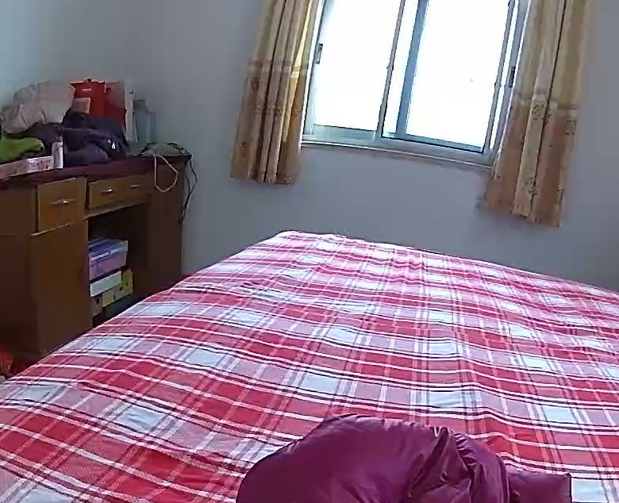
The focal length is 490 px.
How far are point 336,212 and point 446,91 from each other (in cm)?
84.4

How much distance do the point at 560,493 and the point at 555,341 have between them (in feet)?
2.297

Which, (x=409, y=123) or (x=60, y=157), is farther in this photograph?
(x=409, y=123)

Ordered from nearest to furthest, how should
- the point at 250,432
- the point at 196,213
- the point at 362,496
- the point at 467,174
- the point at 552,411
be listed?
the point at 362,496
the point at 250,432
the point at 552,411
the point at 467,174
the point at 196,213

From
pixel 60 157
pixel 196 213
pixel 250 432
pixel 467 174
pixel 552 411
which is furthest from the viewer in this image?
pixel 196 213

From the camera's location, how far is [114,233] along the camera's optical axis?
2.358m

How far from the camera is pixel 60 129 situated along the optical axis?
1914 millimetres

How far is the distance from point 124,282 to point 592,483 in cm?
229.6

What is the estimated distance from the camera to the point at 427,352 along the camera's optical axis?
0.761 meters

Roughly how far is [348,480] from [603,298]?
4.478 feet

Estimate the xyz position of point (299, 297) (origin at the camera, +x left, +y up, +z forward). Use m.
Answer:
(0.020, -0.091, 0.994)

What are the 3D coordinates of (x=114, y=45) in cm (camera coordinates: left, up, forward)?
(117.7, 126.7, 257.7)

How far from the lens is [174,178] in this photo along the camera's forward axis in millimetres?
2548

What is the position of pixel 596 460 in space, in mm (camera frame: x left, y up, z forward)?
(-344, -241, 481)

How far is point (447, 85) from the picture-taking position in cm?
239.1

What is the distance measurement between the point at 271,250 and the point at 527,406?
941 millimetres

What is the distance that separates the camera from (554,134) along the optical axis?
2075 millimetres

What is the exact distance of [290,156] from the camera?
2.495 meters

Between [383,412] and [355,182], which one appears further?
[355,182]

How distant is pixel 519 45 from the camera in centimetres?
220.0

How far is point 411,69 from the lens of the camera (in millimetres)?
2426

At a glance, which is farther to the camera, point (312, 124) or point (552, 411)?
point (312, 124)

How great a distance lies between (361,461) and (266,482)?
0.059 meters
